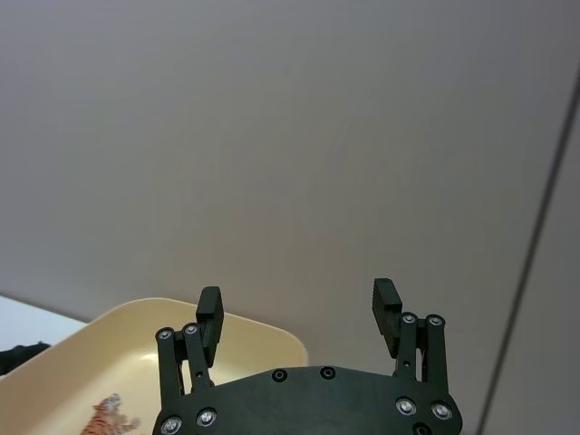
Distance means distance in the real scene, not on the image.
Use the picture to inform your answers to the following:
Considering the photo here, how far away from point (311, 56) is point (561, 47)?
0.20 meters

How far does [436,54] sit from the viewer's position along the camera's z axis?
0.31 m

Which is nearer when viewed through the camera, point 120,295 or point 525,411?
point 525,411

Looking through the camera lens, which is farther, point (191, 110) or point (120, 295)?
point (120, 295)

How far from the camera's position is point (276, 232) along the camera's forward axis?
400 mm

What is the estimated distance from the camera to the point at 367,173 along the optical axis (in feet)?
1.15

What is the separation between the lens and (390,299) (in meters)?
0.16

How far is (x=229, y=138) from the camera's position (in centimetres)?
38.8

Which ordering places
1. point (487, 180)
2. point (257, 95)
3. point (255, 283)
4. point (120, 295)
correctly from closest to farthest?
1. point (487, 180)
2. point (257, 95)
3. point (255, 283)
4. point (120, 295)

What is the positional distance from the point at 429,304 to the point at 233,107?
289 millimetres

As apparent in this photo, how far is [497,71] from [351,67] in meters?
0.12

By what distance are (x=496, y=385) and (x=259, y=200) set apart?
31.3 centimetres

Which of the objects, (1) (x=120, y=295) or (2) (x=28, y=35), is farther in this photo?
(1) (x=120, y=295)

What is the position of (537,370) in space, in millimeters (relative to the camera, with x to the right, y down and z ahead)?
(240, 149, 343)

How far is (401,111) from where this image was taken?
12.85 inches

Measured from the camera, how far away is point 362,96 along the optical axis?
0.33 meters

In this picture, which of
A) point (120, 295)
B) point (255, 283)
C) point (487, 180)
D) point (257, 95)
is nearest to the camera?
point (487, 180)

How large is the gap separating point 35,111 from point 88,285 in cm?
24.9

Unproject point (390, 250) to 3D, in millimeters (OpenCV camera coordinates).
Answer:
(100, 34, 363)

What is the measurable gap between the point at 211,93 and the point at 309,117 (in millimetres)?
112

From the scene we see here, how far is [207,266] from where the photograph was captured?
1.455ft

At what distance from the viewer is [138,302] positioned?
44.1 centimetres

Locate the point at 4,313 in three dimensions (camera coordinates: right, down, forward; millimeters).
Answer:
(-424, 141, 521)
